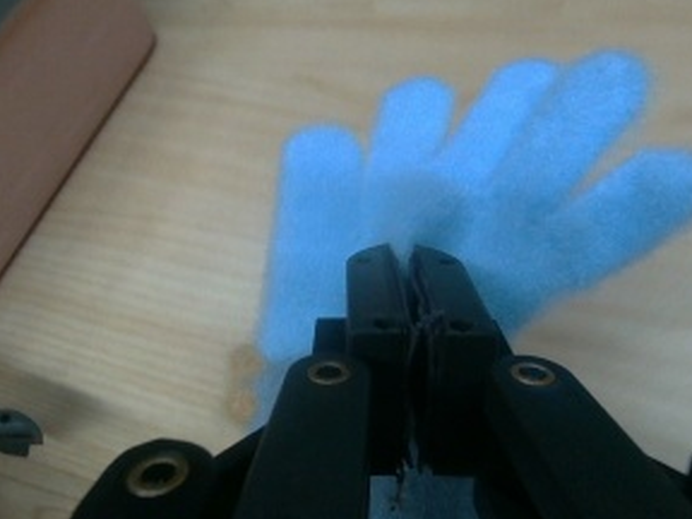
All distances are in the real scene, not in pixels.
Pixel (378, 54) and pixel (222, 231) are 12.3 cm apart.
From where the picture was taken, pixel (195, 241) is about 23.7 cm away.
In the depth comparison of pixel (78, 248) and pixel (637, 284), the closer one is pixel (637, 284).
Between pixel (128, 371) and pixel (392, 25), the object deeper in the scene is pixel (392, 25).
